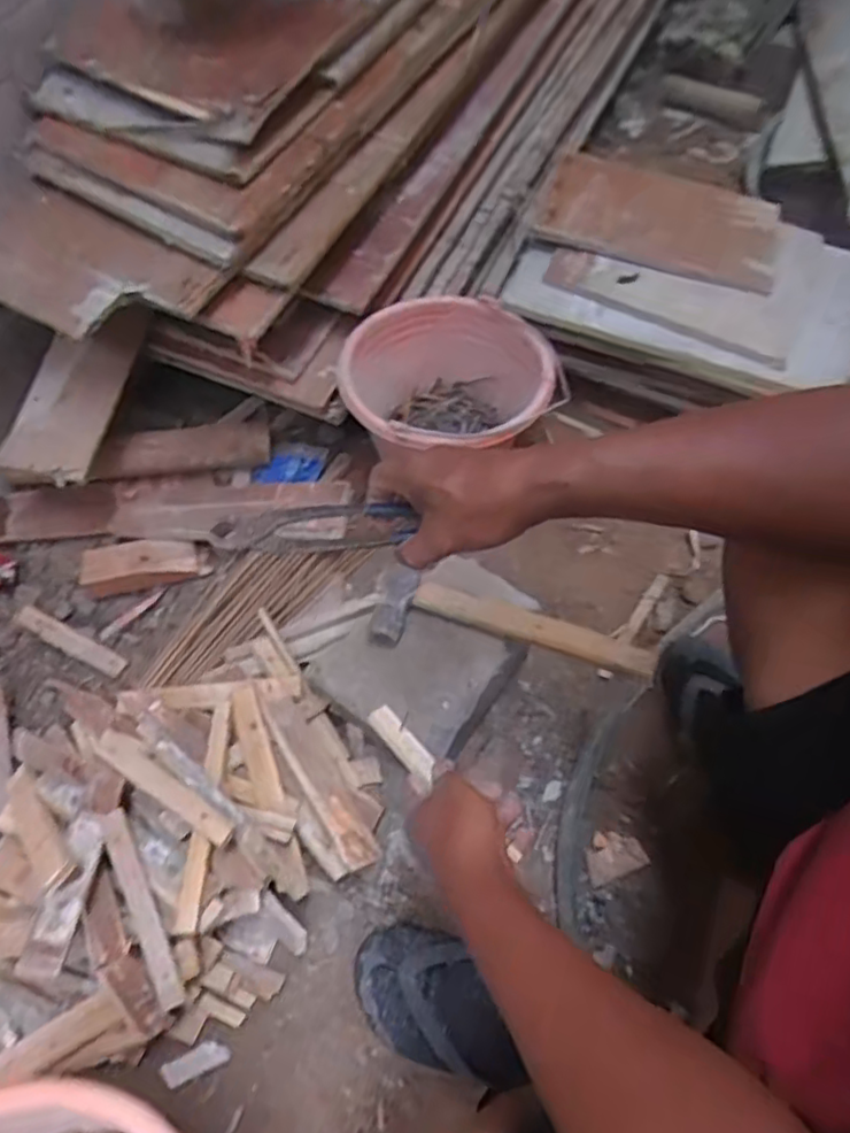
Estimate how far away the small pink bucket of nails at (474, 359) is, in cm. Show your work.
Endpoints: (336, 379), (563, 374)
True size ~ 28.6 cm
Size in pixels = sqrt((563 - 336)**2 + (379 - 374)**2) = 227 px
Focal length ~ 720 px
Depth = focal length * true size / size in pixels = 720 * 28.6 / 227 = 90.7 cm
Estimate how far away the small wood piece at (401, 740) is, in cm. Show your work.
Endpoints: (372, 711), (432, 780)
True size ~ 7.2 cm
Size in pixels = sqrt((432 - 372)**2 + (780 - 711)**2) = 91 px
Depth = focal length * true size / size in pixels = 720 * 7.2 / 91 = 57.0 cm
